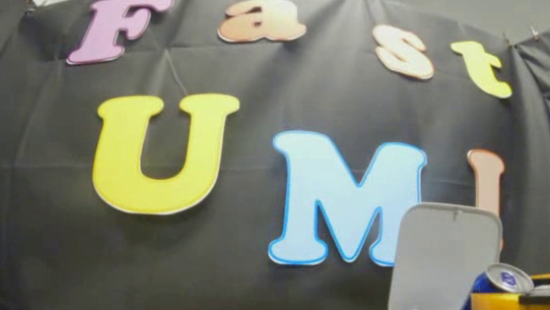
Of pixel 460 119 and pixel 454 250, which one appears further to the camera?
pixel 460 119

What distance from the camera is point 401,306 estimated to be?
433mm

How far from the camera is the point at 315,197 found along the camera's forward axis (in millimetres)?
747

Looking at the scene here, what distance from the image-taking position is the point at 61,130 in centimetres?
77.1

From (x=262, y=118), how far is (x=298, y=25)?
43.7cm

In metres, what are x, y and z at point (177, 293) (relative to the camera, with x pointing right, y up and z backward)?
(-0.221, -0.343, -0.639)

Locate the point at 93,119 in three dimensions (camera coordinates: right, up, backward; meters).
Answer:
(-0.482, 0.140, -0.792)

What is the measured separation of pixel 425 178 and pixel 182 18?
93.1 centimetres

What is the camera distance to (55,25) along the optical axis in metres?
0.957

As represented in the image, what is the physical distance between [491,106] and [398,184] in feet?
2.004

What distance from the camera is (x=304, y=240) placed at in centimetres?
70.6

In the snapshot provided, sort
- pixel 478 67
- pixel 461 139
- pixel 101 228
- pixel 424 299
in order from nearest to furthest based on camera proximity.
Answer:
pixel 424 299
pixel 101 228
pixel 461 139
pixel 478 67

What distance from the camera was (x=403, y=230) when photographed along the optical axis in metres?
0.475

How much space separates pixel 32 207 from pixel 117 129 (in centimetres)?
32.6

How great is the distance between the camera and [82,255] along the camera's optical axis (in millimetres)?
644

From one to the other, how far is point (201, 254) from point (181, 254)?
0.047m

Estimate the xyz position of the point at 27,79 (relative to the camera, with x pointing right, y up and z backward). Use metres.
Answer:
(-0.792, 0.360, -0.841)

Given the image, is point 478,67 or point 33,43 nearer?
point 33,43

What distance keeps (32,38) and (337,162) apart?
3.957ft

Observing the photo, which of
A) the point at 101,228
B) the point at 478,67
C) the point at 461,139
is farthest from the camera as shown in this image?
the point at 478,67

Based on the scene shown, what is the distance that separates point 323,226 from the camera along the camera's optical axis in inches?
28.68

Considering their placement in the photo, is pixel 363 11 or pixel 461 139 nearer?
pixel 461 139

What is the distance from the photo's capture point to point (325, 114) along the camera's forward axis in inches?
33.81
